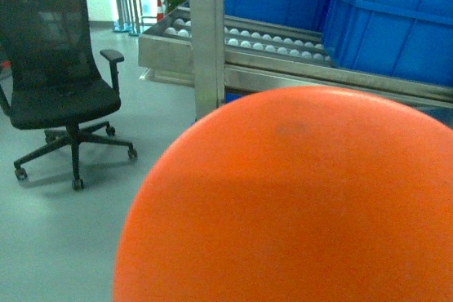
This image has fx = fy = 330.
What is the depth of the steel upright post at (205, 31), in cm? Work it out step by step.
True size ≈ 6.5 cm
Opposite edges: (191, 31), (223, 31)
Apparent size = 223 − 191 = 32 px
Depth = focal length × true size ÷ apparent size = 330 × 6.5 ÷ 32 = 67.0 cm
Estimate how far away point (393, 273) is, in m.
0.060
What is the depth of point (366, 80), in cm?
77.4
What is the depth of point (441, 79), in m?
0.812
